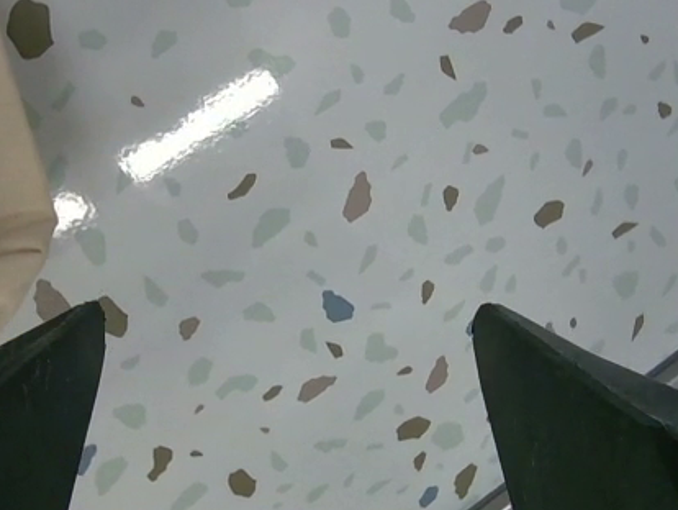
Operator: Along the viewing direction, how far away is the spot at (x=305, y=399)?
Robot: 31.7 centimetres
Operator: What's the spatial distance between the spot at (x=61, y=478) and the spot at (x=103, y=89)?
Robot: 14.5 centimetres
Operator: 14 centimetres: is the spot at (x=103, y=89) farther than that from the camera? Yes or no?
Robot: yes
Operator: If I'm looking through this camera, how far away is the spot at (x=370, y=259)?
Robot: 30.1 centimetres
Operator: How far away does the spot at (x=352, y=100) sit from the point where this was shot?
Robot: 26.4 centimetres
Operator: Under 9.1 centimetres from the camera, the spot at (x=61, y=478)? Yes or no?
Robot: no
